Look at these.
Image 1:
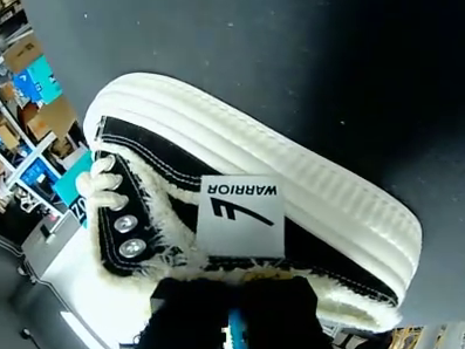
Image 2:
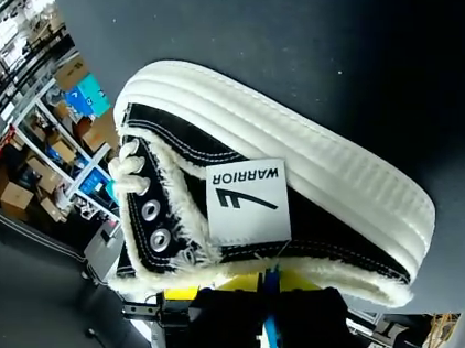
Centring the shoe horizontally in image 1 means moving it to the right.
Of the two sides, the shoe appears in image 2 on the right.
